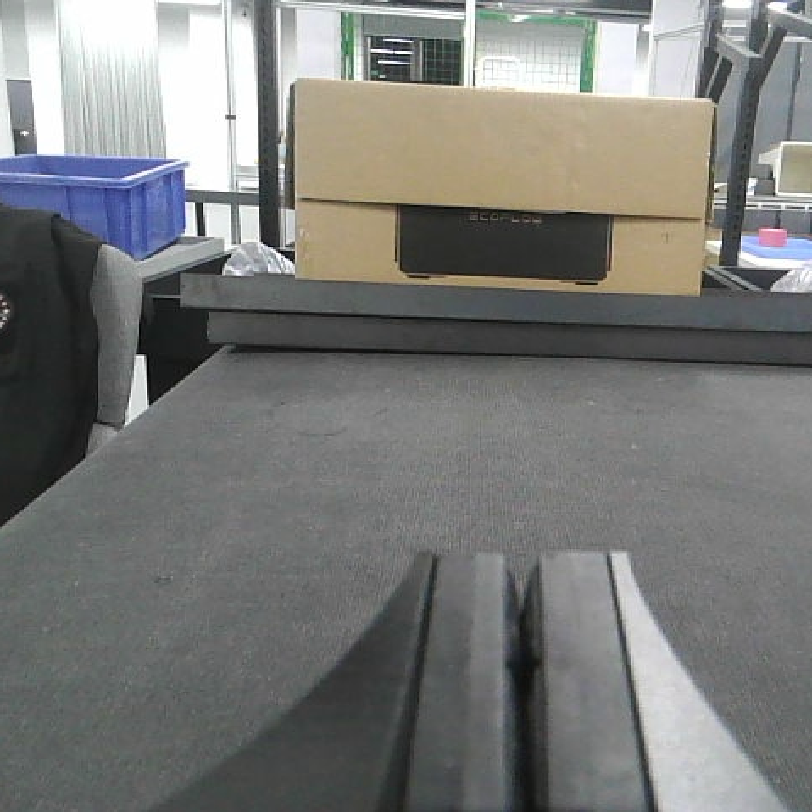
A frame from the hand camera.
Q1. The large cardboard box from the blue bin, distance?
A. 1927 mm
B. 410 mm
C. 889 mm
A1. C

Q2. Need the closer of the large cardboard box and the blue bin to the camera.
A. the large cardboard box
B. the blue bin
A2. A

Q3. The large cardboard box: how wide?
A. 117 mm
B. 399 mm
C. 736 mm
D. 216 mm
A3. D

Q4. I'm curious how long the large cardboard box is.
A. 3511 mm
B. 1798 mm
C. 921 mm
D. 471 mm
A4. D

